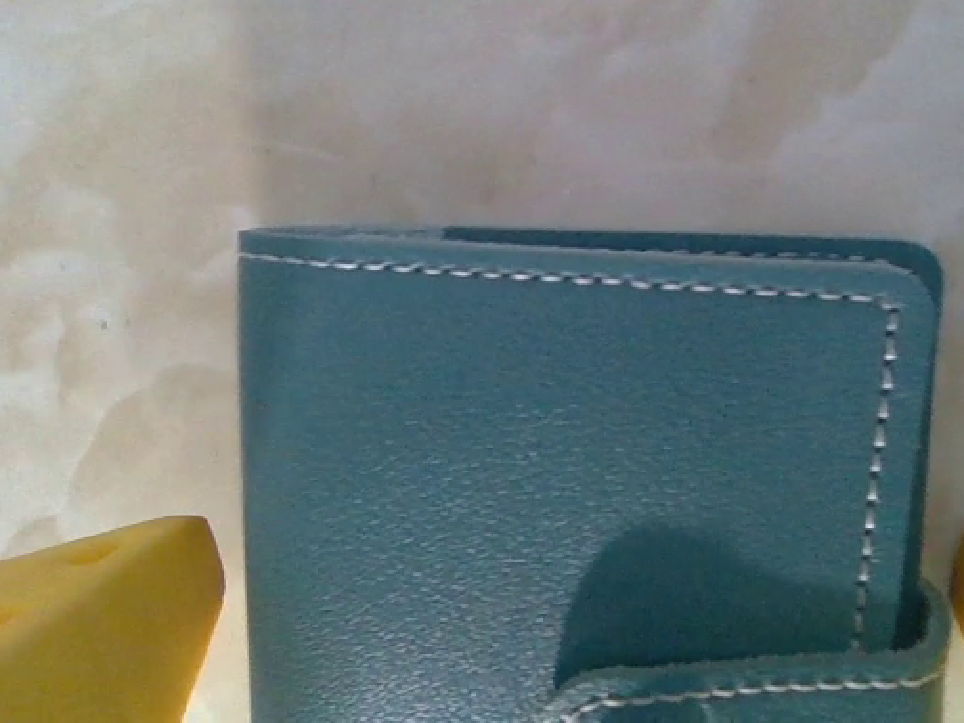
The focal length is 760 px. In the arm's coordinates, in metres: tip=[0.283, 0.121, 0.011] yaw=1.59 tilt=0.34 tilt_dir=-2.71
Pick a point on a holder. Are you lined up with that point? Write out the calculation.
Holder: pixel (567, 458)
Spot straight below the gripper: (590, 556)
Error right in the picture ~ -0.001 m
Error up in the picture ~ 0.019 m
Picture right, in the arm's axes = (cos(yaw), sin(yaw)) = (cos(1.59), sin(1.59)) = (-0.019, 1.000)
Picture up, in the arm's axes = (-sin(yaw), cos(yaw)) = (-1.000, -0.019)
Move = error right * picture right + error up * picture up = -0.001 * (-0.019, 1.000) + 0.019 * (-1.000, -0.019) = (-0.019, -0.001) m
Goal = tip + move = (0.283, 0.121) + (-0.019, -0.001) = (0.264, 0.120) m
Length of the move = sqrt((-0.019)**2 + (-0.001)**2) = 0.019 m
Lined up (within 0.02 m)? 0.019 < 0.02, so yes
